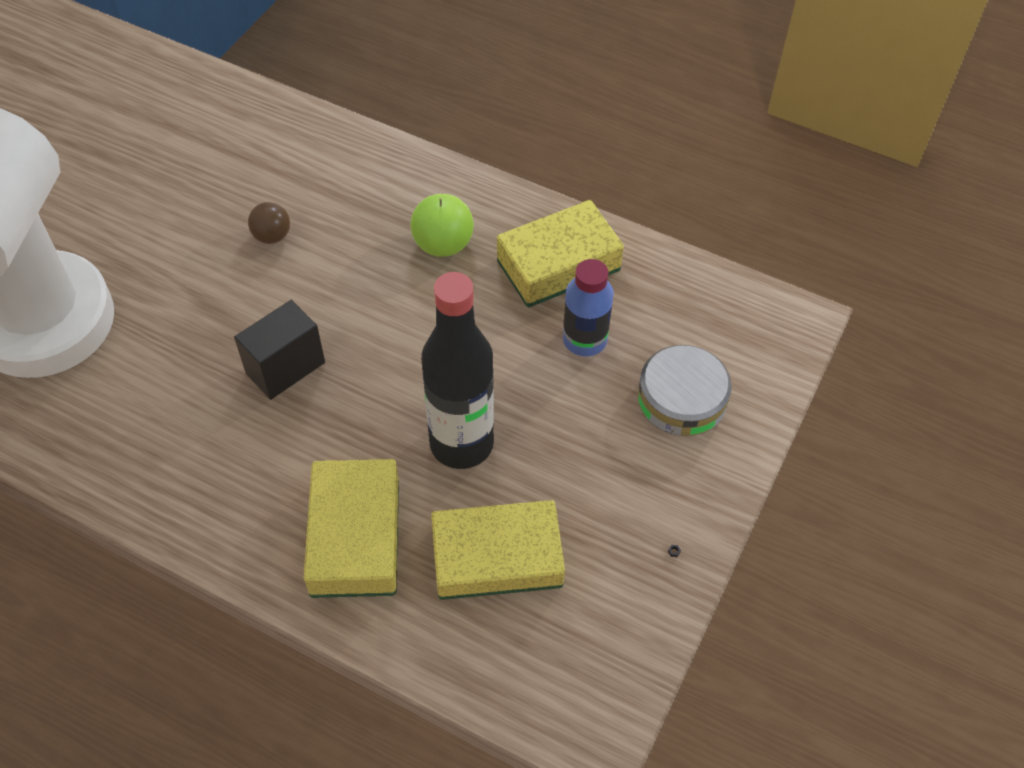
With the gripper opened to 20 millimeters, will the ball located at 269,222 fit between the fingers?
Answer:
no
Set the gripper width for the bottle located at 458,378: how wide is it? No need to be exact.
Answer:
Measured across, the bottle located at 458,378 comes to 58 millimeters.
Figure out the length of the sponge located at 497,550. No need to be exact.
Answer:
The real-world length of the sponge located at 497,550 comes to approximately 107 millimeters.
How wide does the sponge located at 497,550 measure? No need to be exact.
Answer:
The sponge located at 497,550 is approximately 75 millimeters in width.
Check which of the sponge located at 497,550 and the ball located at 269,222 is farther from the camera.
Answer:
Of the sponge located at 497,550 and the ball located at 269,222, the more distant from the viewpoint is the ball.
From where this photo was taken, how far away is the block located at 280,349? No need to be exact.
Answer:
The distance between the lens and the block located at 280,349 is 1078 millimeters.
